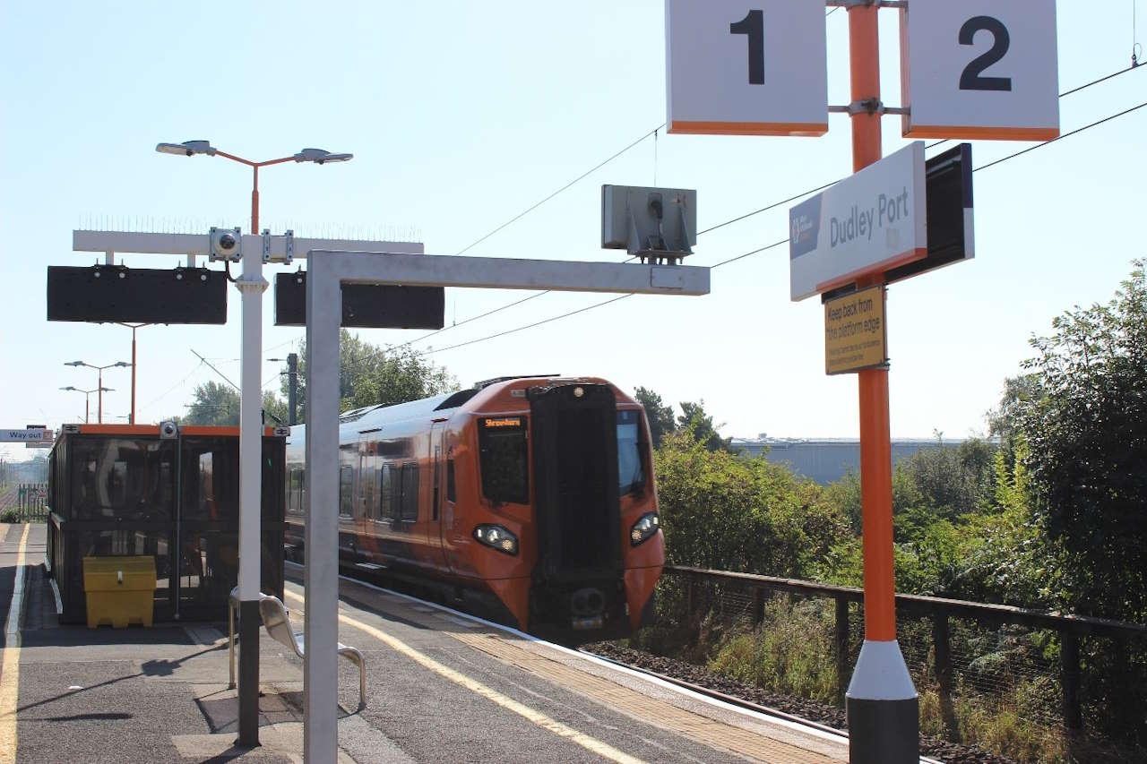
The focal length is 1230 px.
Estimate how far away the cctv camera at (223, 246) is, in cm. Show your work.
Endpoints: (225, 228), (225, 261)
Actual span ≈ 24.8 cm
Span in the image = 261 - 228 = 33 px
Distance = focal length · actual span / span in the image = 1230 · 24.8 / 33 = 924.4 cm
